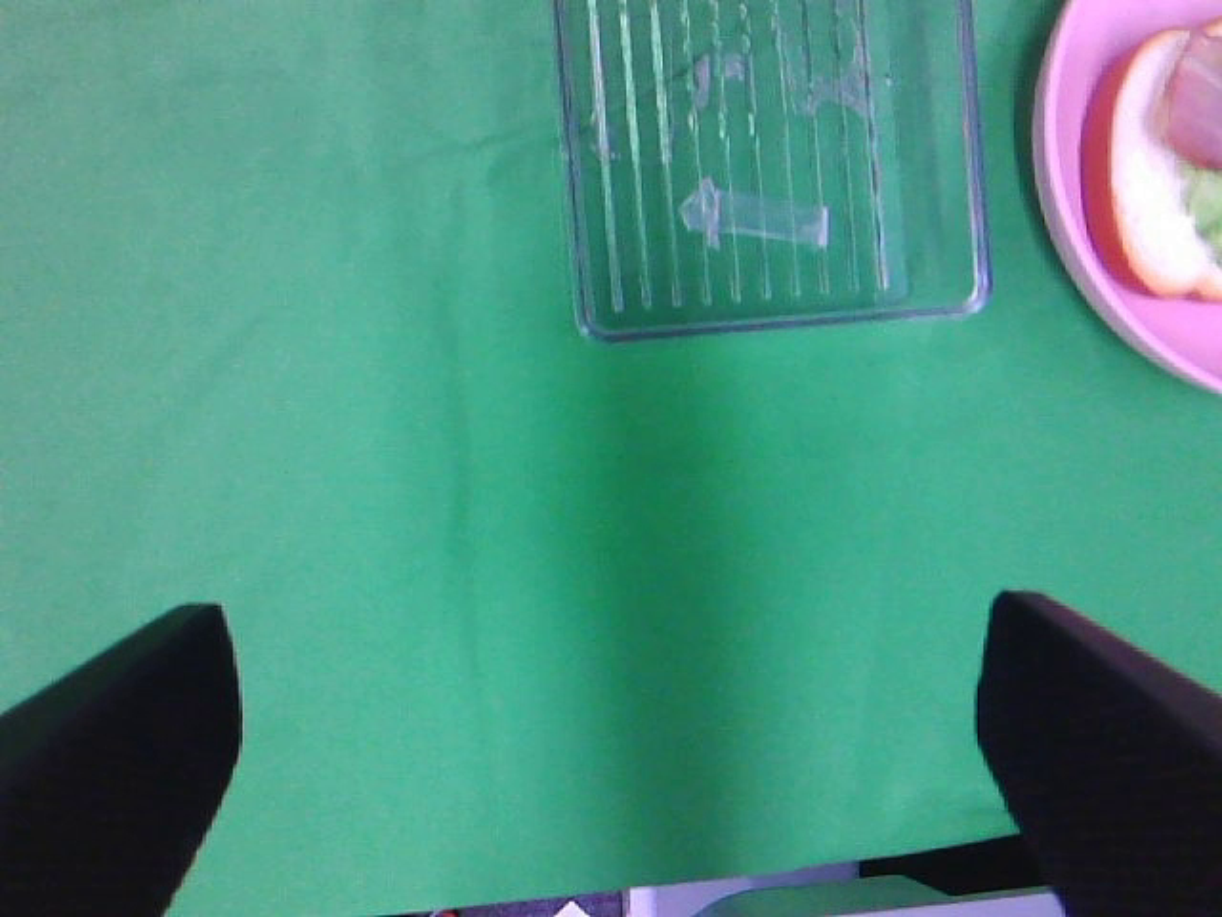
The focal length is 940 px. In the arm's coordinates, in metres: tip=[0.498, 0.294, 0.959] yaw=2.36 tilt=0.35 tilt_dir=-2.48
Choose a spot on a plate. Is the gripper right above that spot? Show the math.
Plate: at (1177, 333)
Going straight down, the gripper lands at: (564, 491)
Offset right in the image ~ 0.219 m
Offset up in the image ~ 0.062 m
Image right, in the arm's axes = (cos(yaw), sin(yaw)) = (cos(2.36), sin(2.36)) = (-0.710, 0.704)
Image up, in the arm's axes = (-sin(yaw), cos(yaw)) = (-0.704, -0.710)
Move = offset right * image right + offset up * image up = 0.219 * (-0.710, 0.704) + 0.062 * (-0.704, -0.710) = (-0.199, 0.110) m
Goal = tip + move = (0.498, 0.294) + (-0.199, 0.110) = (0.299, 0.404) m
Distance to move = sqrt((-0.199)**2 + 0.110**2) = 0.227 m
Lined up (within 0.02 m)? 0.227 >= 0.02, so no
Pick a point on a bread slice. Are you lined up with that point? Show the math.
Bread slice: at (1142, 230)
Going straight down, the gripper lands at: (564, 491)
Offset right in the image ~ 0.202 m
Offset up in the image ~ 0.098 m
Image right, in the arm's axes = (cos(yaw), sin(yaw)) = (cos(2.36), sin(2.36)) = (-0.710, 0.704)
Image up, in the arm's axes = (-sin(yaw), cos(yaw)) = (-0.704, -0.710)
Move = offset right * image right + offset up * image up = 0.202 * (-0.710, 0.704) + 0.098 * (-0.704, -0.710) = (-0.212, 0.073) m
Goal = tip + move = (0.498, 0.294) + (-0.212, 0.073) = (0.286, 0.367) m
Distance to move = sqrt((-0.212)**2 + 0.073**2) = 0.224 m
Lined up (within 0.02 m)? 0.224 >= 0.02, so no
